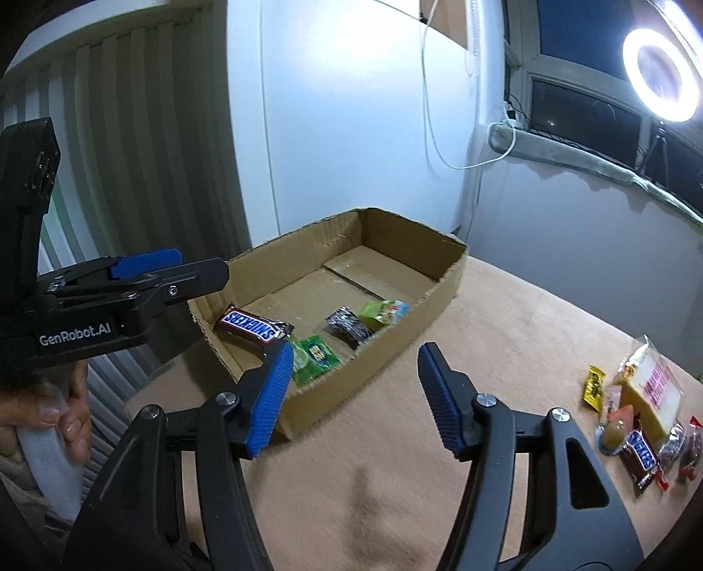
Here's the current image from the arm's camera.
camera range to the dark wrapper @ (x=349, y=327): 252 mm.
the desk @ (x=505, y=352) distance to camera: 234 mm.
distant one of the surface at (x=413, y=266), the cardboard box @ (x=444, y=281): The surface at (x=413, y=266).
distance from camera to the green packet @ (x=315, y=354): 225 mm.
estimated depth of the surface at (x=194, y=99): 240 mm.
camera-to-green-blue pouch @ (x=382, y=313) distance: 252 mm.
